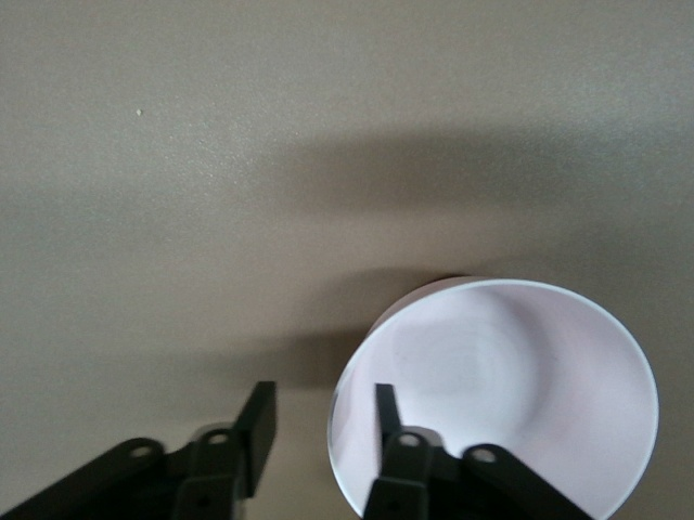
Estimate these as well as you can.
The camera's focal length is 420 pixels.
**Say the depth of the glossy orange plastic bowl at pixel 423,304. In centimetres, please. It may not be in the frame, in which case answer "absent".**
absent

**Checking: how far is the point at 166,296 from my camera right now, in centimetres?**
18.7

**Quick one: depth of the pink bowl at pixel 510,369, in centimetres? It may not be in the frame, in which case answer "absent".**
19.1

